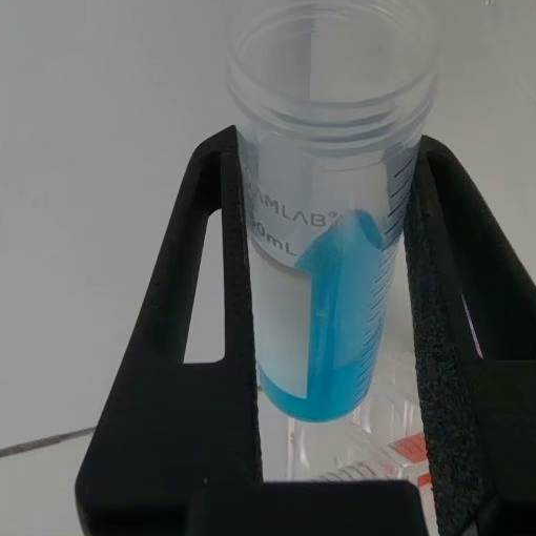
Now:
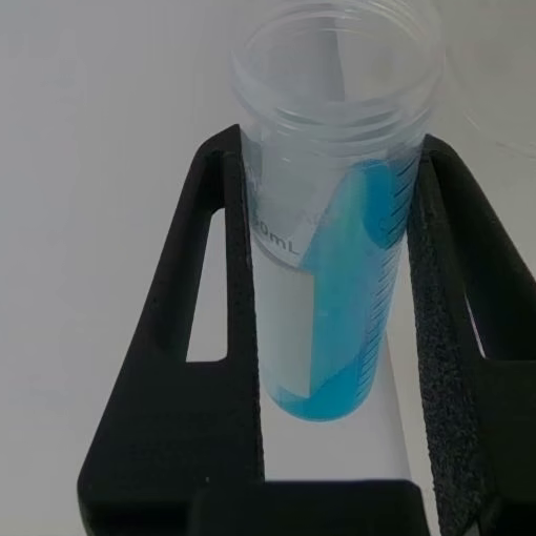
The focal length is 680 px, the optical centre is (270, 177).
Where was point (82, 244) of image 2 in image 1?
[33, 101]
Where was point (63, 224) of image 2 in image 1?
[15, 78]
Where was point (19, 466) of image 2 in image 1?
out of view
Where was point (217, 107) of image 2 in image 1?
out of view
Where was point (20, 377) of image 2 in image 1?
out of view
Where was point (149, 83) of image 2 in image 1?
out of view
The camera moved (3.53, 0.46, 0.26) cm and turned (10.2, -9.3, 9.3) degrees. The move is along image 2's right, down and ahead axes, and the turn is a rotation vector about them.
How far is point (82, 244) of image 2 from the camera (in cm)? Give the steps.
In image 1: (33, 101)
Lens distortion: small
Without the rotation = (33, 101) rotated by (-10.2, 9.3, -9.3) degrees = (152, 252)
Disparity in x = 152 - 82 = 70 px
Pixels from centre = 152 - 270 = -118 px
Depth = (focal length * move right - pixels from centre * move ahead) / disparity = (680 * 3.53 - (-118) * 0.26) / 70 = (2400.4 - (-30.68)) / 70 = 2431.08 / 70 = 34.7 cm
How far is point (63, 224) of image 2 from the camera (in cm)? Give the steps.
In image 1: (15, 78)
Lens distortion: small
Without the rotation = (15, 78) rotated by (-10.2, 9.3, -9.3) degrees = (133, 233)
Disparity in x = 133 - 63 = 70 px
Pixels from centre = 133 - 270 = -137 px
Depth = (focal length * move right - pixels from centre * move ahead) / disparity = (680 * 3.53 - (-137) * 0.26) / 70 = (2400.4 - (-35.62)) / 70 = 2436.02 / 70 = 34.8 cm
